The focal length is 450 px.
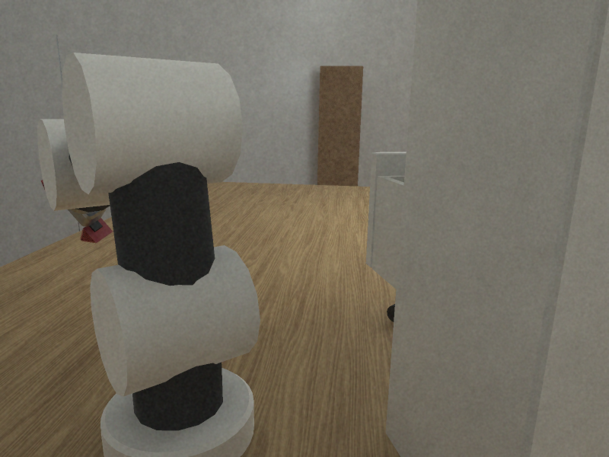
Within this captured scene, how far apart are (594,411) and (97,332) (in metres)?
0.37

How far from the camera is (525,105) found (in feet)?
0.76

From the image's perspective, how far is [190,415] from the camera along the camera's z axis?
0.38 meters

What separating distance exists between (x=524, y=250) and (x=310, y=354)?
1.204ft

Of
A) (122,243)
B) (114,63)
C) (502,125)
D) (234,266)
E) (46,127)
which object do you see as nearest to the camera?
(502,125)

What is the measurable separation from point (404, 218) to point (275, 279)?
1.520 feet

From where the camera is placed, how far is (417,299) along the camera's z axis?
35.3cm

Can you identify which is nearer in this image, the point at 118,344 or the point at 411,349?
the point at 118,344

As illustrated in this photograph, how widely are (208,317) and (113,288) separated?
0.07 m

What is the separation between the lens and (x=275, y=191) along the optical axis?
1622mm

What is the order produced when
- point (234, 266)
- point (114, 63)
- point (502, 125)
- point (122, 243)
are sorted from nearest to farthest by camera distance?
point (502, 125) < point (114, 63) < point (122, 243) < point (234, 266)

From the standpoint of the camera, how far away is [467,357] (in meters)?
0.29

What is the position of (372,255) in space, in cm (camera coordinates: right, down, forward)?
(7.0, 2.8, 46.4)

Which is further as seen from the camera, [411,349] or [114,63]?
[411,349]

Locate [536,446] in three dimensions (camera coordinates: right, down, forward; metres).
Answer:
(0.126, 0.119, 0.246)

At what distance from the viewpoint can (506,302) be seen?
25.3 centimetres

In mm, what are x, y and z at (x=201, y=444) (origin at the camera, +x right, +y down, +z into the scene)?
(-82, 171, 359)

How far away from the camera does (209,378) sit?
38.1 cm

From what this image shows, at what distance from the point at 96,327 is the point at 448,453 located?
0.30 meters

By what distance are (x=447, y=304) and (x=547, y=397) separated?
0.09 meters

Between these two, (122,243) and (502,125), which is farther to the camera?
(122,243)

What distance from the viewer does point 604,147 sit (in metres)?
0.21

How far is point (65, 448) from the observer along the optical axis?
400 millimetres
